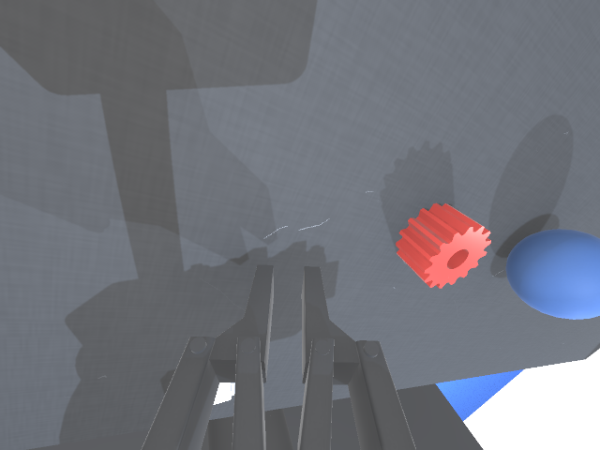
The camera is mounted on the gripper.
**how much further does the gripper need to advance to be level with the ball at x=557, y=273
(in cm) Digits only.**
2.6

**how far in front of the tool tip is point x=114, y=18, along the approach
(in cm) Digits only.**
1.4

**fingertips—point x=52, y=40 distance? (in cm) Digits only.**
10.1

**How far is the fingertip position from the gear at x=440, y=243? (in cm) Digits only.**
7.2

